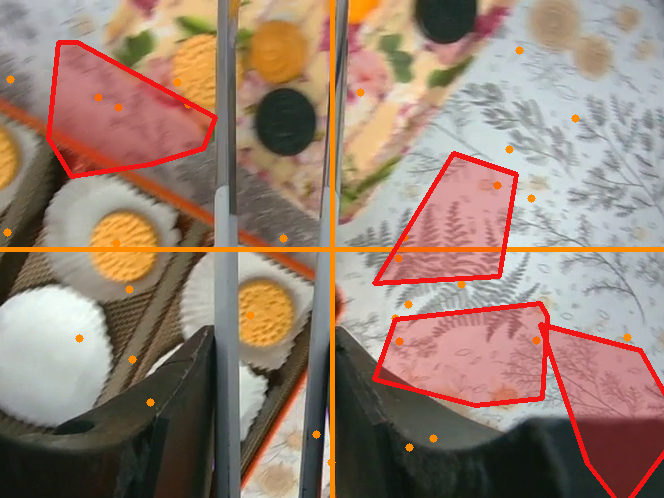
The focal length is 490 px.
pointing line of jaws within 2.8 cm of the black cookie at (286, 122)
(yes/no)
no
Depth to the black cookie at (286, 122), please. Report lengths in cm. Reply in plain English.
The distance between the lens and the black cookie at (286, 122) is 34 cm.
